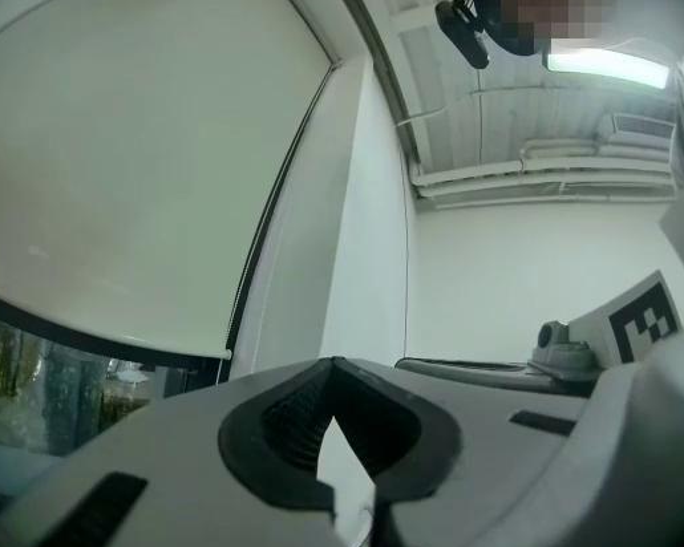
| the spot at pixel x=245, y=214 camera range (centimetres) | 42 |
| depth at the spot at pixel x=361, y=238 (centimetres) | 48 |
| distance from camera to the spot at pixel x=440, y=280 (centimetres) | 169 |
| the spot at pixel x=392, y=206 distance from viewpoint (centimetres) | 84 |
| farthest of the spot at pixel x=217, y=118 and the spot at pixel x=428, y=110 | spot at pixel x=428, y=110 |
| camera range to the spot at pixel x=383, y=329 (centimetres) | 63 |
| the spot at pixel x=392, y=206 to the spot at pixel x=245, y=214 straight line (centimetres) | 63 |
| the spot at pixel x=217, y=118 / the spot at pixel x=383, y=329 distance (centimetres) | 73 |
